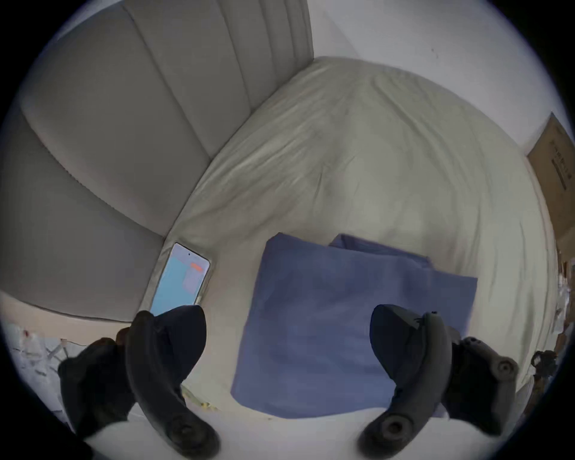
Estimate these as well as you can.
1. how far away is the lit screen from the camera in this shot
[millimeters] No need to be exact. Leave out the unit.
187
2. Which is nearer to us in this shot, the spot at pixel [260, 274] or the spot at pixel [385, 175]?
spot at pixel [260, 274]
